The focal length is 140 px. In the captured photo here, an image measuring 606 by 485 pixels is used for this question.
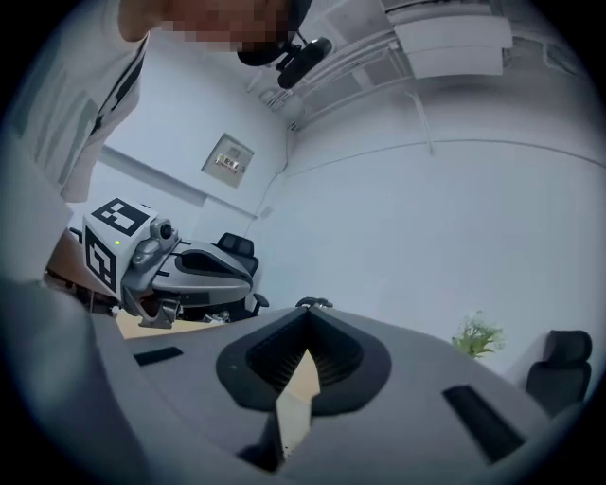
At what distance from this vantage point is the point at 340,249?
0.999 metres

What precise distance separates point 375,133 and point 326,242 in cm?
115.0

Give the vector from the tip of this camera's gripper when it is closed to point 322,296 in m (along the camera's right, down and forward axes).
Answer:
(0.130, 0.354, 0.849)

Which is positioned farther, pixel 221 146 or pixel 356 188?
pixel 221 146

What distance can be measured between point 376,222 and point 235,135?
1.956 metres

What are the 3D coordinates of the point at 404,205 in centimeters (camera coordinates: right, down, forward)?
(63.7, -21.1, 79.0)

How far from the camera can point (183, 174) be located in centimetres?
121.1

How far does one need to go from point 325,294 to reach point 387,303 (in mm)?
412

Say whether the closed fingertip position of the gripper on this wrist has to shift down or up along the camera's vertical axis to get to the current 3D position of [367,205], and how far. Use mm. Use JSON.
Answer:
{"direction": "up", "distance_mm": 293}

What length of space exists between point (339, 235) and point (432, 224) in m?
0.611

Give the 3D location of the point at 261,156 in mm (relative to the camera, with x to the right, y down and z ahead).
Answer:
(-604, -1144, 1803)

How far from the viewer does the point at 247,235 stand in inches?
71.48

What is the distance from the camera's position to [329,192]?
49.41 inches

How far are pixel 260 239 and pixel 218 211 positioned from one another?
614 millimetres

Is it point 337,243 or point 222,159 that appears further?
point 222,159

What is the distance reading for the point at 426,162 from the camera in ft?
2.407

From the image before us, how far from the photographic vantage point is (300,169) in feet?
5.521

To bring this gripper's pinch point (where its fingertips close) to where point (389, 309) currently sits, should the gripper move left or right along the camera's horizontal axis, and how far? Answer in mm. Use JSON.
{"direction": "right", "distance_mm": 471}

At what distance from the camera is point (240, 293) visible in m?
0.135

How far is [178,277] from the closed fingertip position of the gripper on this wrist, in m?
0.119

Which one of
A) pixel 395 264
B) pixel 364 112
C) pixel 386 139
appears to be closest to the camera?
pixel 395 264

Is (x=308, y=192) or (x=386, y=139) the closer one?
(x=386, y=139)

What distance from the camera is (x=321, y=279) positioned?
1.007 m

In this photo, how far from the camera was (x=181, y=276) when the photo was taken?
11.4 cm

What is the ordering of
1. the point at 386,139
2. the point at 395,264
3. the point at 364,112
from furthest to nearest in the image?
1. the point at 364,112
2. the point at 386,139
3. the point at 395,264

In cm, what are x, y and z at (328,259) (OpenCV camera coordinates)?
(17.2, 15.4, 103.6)

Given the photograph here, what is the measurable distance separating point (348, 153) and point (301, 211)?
0.739 metres
